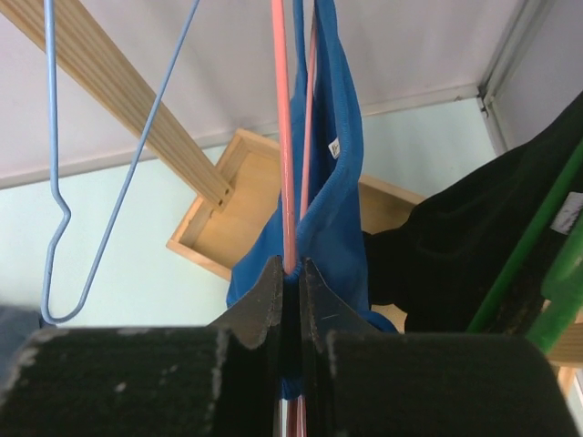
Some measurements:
(1) Using depth, how far is the point at (158, 133) from the point at (427, 76) in millimeters? Leave out the unit.
Solution: 455
(2) Camera-to-point at (427, 76) range in millimeters? Leave out the unit.
Solution: 604
(3) Let me check the distance from the point at (116, 156) to the point at (93, 143). In millimeters, please. Leave out the unit.
Solution: 48
(4) For the point at (158, 133) and the point at (143, 42), which is farther from the camera?
Solution: point at (143, 42)
(5) I want to know how far the point at (76, 29) is from the point at (143, 42). In millimeters, please. Leave out the unit.
Solution: 223
(6) I'd like the distance from the camera to the point at (93, 143). In millimeters, please. Leave out the unit.
Solution: 681
(7) How far is the point at (404, 114) from where the picture was taken in millimeters? Leave out the unit.
Solution: 631
